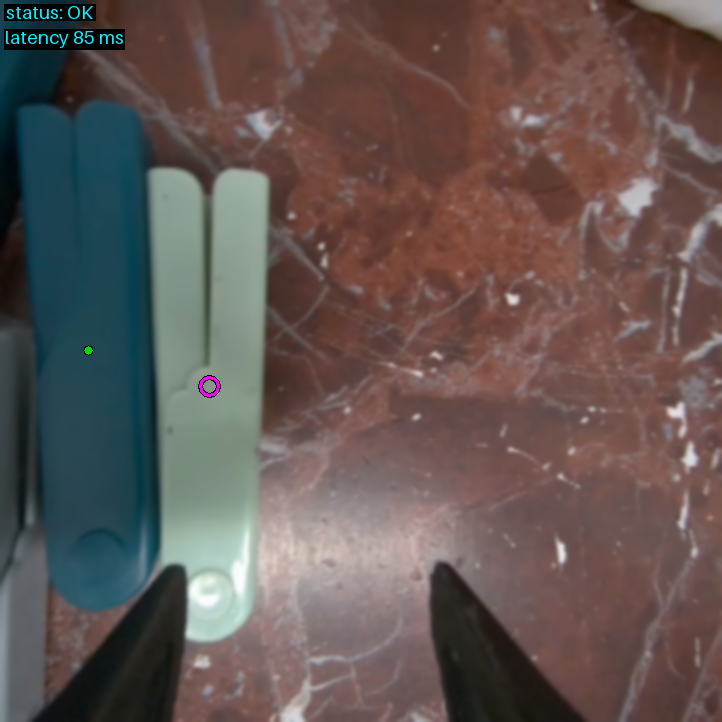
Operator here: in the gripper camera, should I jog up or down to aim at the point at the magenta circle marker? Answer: Up.
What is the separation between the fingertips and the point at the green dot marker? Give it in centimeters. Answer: 8.8 cm.
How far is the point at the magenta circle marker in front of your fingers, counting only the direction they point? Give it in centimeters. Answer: 5.0 cm.
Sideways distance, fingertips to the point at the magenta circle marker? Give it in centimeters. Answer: 3.1 cm left.
